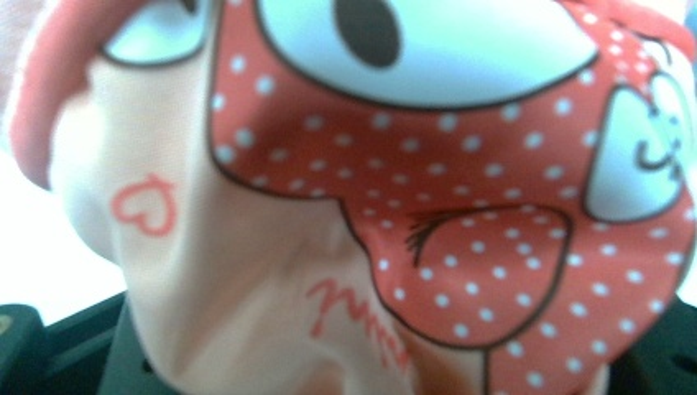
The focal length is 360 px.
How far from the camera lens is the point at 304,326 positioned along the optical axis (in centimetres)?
5.6

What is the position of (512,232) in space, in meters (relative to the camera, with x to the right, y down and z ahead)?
(0.027, 0.006, 0.058)

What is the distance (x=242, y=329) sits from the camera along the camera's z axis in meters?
0.056

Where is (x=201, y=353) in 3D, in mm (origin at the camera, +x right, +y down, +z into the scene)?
(-23, 25, 56)

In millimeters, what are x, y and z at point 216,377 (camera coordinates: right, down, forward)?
(-20, 28, 55)

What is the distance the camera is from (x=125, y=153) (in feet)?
0.168

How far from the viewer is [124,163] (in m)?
0.051

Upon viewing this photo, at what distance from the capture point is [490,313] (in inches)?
2.27

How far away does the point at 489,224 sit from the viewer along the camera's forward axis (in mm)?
58

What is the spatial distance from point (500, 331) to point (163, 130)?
6.0cm

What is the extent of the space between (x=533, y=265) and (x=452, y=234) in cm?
1.4

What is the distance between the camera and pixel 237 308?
0.056 meters

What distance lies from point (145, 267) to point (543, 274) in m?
0.063

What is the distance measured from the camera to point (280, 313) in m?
0.056

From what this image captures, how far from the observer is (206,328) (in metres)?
0.055

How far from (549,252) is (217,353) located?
55 mm
